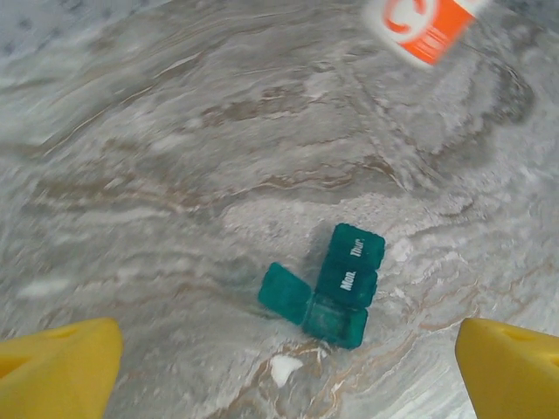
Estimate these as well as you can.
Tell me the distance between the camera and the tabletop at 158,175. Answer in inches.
11.8
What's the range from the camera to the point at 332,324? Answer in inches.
8.9
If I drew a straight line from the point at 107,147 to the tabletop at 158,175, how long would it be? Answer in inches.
2.3
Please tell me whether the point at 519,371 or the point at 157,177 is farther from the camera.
point at 157,177
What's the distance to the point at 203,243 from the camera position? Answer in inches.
10.7
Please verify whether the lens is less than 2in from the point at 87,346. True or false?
False.
